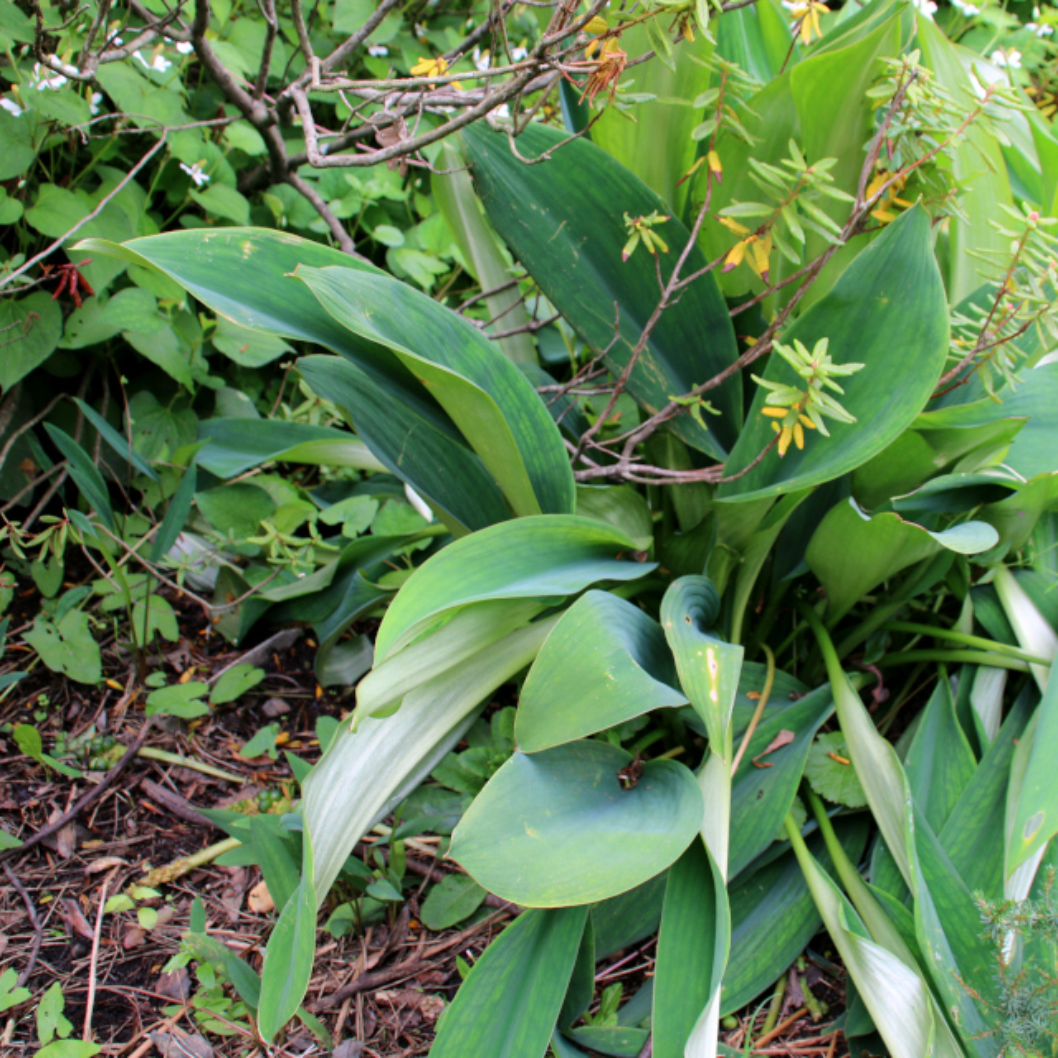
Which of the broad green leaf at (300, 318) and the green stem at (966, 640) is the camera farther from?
the green stem
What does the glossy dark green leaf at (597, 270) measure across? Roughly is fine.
11 cm
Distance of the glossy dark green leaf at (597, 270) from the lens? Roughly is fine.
84 cm
